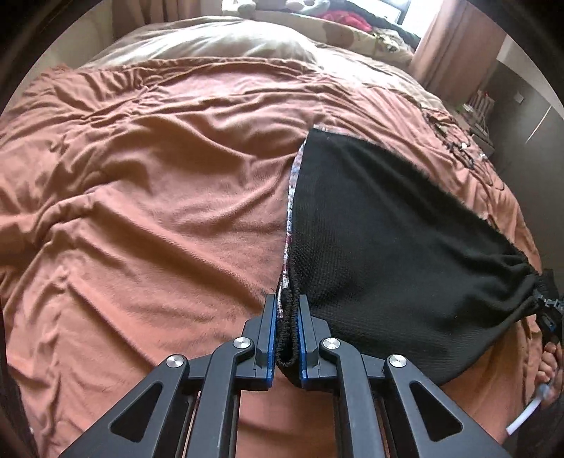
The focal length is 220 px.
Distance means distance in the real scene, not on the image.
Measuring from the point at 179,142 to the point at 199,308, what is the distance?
21.0 centimetres

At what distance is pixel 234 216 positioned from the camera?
225 millimetres

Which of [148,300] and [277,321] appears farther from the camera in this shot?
[148,300]

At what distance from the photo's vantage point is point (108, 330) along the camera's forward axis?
145mm

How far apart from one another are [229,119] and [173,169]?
0.365ft

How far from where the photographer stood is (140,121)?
0.233m

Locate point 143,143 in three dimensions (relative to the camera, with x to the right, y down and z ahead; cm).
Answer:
(-19.3, -13.9, 23.2)

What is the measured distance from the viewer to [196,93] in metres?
0.335

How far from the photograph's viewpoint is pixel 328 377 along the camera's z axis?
0.208 ft

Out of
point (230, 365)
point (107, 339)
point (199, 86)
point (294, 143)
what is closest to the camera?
point (230, 365)

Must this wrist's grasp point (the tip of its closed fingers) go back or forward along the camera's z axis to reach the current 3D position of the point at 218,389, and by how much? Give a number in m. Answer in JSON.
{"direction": "back", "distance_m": 0.078}

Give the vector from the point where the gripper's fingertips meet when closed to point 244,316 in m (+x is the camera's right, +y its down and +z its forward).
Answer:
(-0.034, 0.030, 0.052)

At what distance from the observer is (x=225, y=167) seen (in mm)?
248

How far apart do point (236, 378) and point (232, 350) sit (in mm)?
12

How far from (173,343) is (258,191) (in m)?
0.184

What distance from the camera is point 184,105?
29.3 centimetres

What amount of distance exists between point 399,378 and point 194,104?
422 mm

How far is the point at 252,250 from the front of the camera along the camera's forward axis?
21.5 centimetres

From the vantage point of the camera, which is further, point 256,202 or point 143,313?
point 256,202

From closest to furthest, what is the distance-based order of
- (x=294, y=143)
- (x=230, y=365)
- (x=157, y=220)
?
(x=230, y=365)
(x=157, y=220)
(x=294, y=143)

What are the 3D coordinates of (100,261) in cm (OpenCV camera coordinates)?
(-20.2, 2.0, 17.6)

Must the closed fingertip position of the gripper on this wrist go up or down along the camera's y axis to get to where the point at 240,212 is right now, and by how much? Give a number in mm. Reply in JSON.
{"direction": "up", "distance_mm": 68}

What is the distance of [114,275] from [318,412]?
0.238 meters

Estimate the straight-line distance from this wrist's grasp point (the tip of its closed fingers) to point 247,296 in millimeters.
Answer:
67

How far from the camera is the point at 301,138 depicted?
0.284 metres

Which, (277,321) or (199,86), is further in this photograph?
(199,86)

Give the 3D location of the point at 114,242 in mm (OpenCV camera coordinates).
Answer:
(-188, -2, 188)
